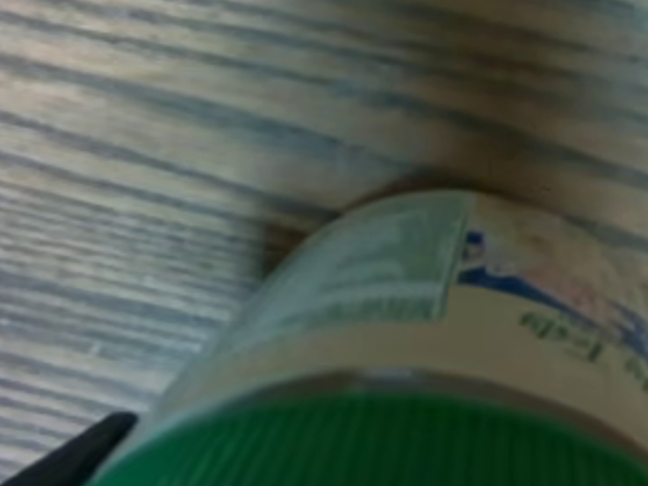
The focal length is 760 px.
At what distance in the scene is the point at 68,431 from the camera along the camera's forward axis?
0.142 m

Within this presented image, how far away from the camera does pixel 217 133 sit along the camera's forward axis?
0.389 ft

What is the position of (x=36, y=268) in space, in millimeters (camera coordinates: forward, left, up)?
(133, 45, -4)

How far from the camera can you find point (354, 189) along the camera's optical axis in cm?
11.6

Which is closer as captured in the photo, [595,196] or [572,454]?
[572,454]

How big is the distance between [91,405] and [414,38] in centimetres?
8.2

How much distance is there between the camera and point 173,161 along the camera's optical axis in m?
0.122

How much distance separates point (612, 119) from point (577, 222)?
16mm

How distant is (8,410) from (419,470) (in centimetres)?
10.6

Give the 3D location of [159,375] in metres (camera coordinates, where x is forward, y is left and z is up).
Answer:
(0.134, 0.026, -0.021)

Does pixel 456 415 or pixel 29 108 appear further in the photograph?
pixel 29 108

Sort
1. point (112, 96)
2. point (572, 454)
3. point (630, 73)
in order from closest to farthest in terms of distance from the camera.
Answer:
point (572, 454) < point (630, 73) < point (112, 96)

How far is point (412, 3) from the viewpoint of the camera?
0.345 feet

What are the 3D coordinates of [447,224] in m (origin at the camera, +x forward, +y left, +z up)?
(0.097, -0.016, 0.002)

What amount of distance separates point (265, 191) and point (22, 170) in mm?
39

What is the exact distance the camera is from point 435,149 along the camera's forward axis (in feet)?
0.365

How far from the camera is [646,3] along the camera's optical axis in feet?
0.318

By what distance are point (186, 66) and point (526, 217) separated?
0.055 m

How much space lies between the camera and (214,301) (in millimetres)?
128

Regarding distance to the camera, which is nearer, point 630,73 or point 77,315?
point 630,73

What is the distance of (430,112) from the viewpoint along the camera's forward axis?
11.0 centimetres

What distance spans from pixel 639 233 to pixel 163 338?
78 mm

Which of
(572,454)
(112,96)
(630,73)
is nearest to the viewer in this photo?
(572,454)
